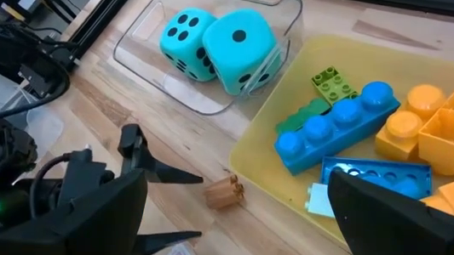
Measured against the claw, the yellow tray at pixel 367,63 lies right.
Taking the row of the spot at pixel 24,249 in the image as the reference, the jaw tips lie above it.
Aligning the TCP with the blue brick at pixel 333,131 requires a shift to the right.
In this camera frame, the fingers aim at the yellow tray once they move up.
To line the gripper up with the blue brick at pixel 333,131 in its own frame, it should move 113 millimetres to the right and 41 millimetres down.
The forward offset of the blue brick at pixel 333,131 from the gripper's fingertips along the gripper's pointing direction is 172 millimetres.
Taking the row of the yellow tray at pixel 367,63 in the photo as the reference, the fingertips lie below it.
